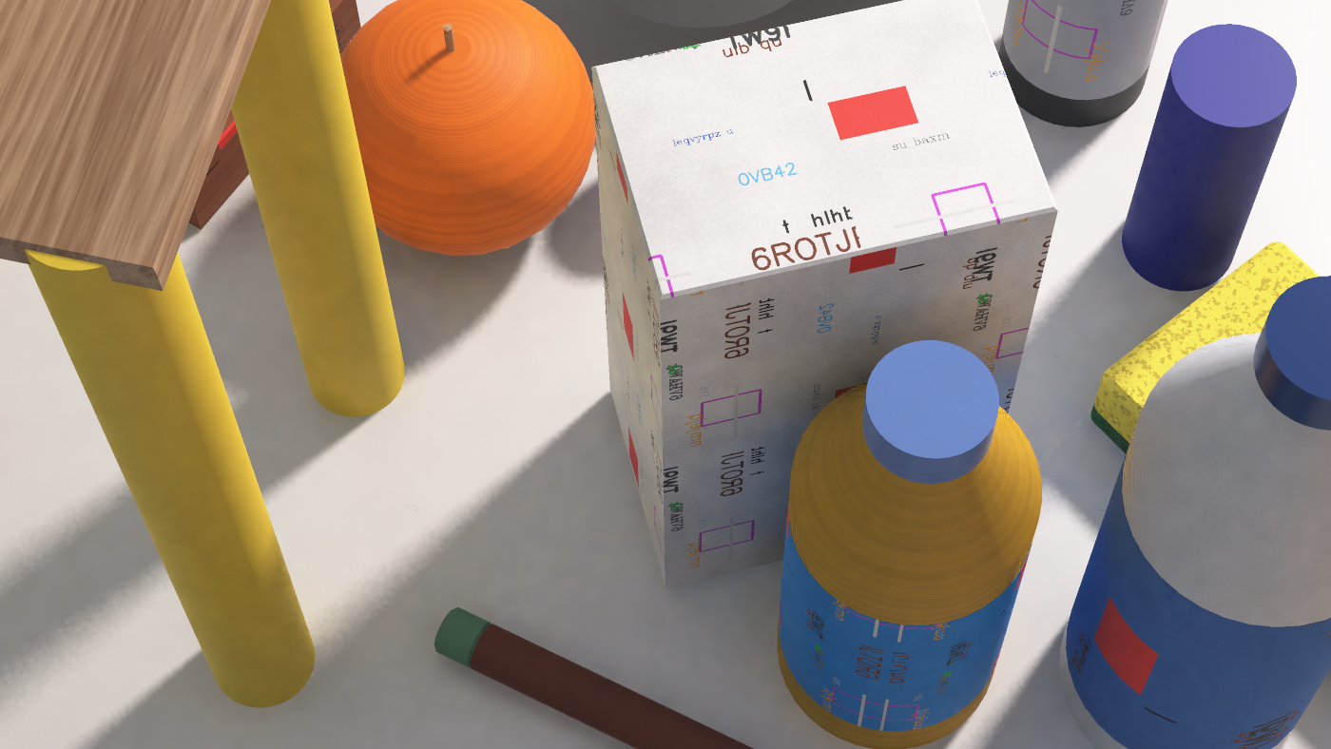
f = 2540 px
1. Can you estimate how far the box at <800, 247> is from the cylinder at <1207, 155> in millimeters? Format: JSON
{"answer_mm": 170}
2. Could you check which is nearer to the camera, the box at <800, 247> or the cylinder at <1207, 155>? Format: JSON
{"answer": "box"}
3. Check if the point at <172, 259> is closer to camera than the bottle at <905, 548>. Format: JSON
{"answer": true}
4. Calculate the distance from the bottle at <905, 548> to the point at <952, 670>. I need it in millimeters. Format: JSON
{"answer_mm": 65}
